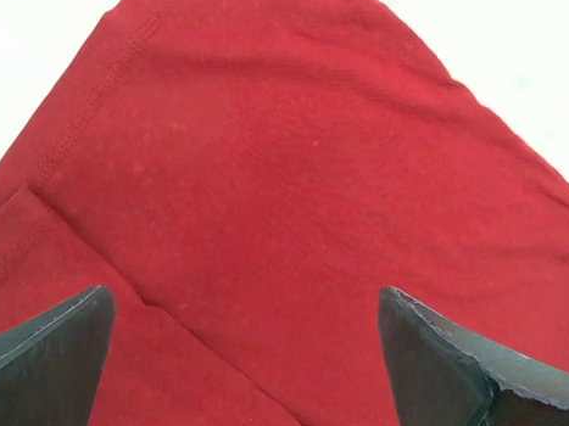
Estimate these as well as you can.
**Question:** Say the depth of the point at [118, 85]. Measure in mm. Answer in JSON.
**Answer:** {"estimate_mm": 255}

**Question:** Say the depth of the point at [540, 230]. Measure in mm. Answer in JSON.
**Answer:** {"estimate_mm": 370}

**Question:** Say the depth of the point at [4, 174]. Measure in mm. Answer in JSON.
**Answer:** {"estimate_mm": 236}

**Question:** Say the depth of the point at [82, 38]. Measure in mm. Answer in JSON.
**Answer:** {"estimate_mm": 248}

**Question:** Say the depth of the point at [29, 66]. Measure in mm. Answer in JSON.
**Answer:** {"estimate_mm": 239}

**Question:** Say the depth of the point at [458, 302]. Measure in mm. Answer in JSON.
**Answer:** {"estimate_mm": 343}

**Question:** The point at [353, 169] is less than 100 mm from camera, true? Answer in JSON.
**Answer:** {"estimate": false}

